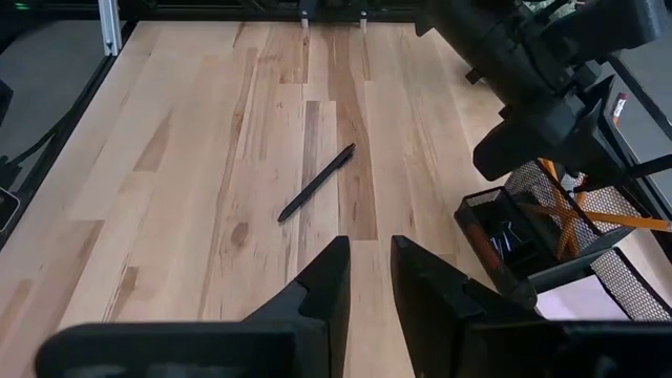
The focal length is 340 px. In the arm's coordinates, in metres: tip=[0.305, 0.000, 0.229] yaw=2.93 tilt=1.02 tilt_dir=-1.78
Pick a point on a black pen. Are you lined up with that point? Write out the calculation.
Black pen: at (343, 156)
Spot straight below the gripper: (356, 377)
Error right in the image ≈ -0.012 m
Error up in the image ≈ 0.246 m
Image right, in the arm's axes = (cos(yaw), sin(yaw)) = (cos(2.93), sin(2.93)) = (-0.978, 0.210)
Image up, in the arm's axes = (-sin(yaw), cos(yaw)) = (-0.210, -0.978)
Move = error right × image right + error up × image up = -0.012 × (-0.978, 0.210) + 0.246 × (-0.210, -0.978) = (-0.040, -0.243) m
Target = tip + move = (0.305, 0.000) + (-0.040, -0.243) = (0.265, -0.243) m
Length of the move = √((-0.040)² + (-0.243)²) = 0.246 m
Lined up (within 0.02 m)? 0.246 ≥ 0.02, so no
